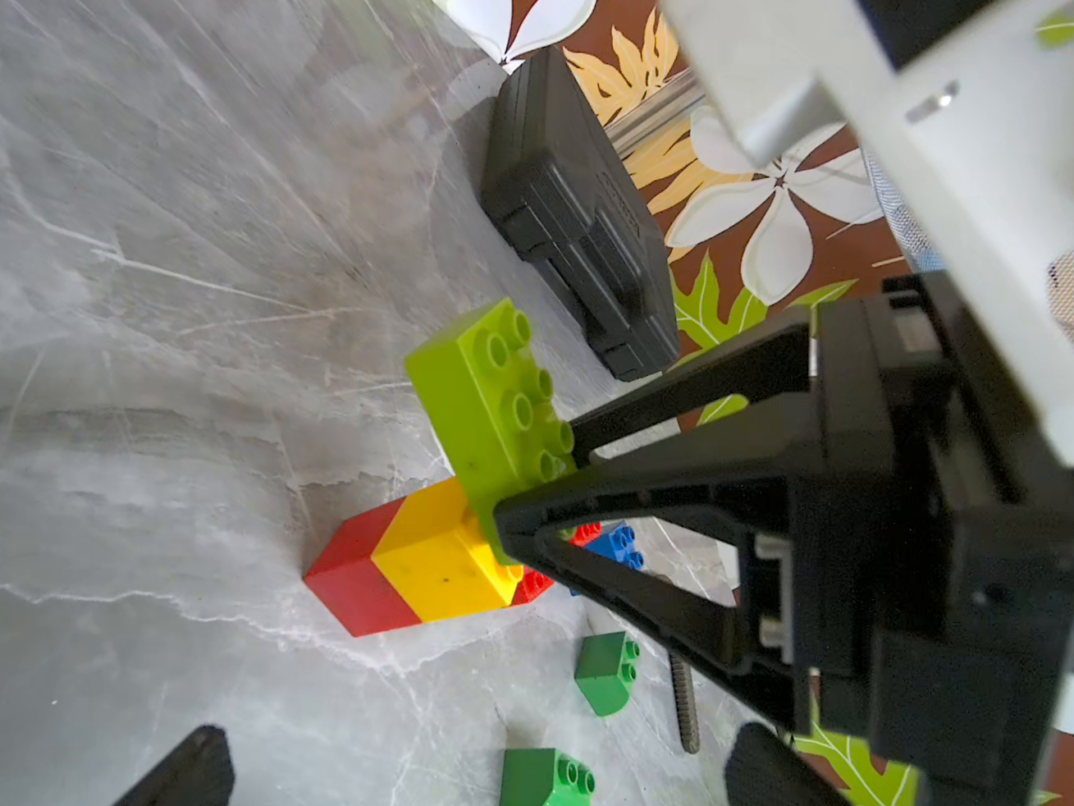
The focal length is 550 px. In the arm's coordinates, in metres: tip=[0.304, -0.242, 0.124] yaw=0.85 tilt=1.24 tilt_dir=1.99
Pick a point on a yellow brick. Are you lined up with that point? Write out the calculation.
Yellow brick: at (435, 559)
Going straight down, the gripper lands at: (172, 785)
Gap right in the picture ≈ 0.036 m
Gap up in the picture ≈ 0.057 m
Picture right, in the arm's axes = (cos(yaw), sin(yaw)) = (cos(0.85), sin(0.85)) = (0.660, 0.751)
Picture up, in the arm's axes = (-sin(yaw), cos(yaw)) = (-0.751, 0.660)
Move = gap right · picture right + gap up · picture up = 0.036 · (0.660, 0.751) + 0.057 · (-0.751, 0.660) = (-0.019, 0.065) m
Target = tip + move = (0.304, -0.242) + (-0.019, 0.065) = (0.285, -0.177) m
Length of the move = √((-0.019)² + 0.065²) = 0.068 m
Lined up (within 0.02 m)? 0.068 ≥ 0.02, so no
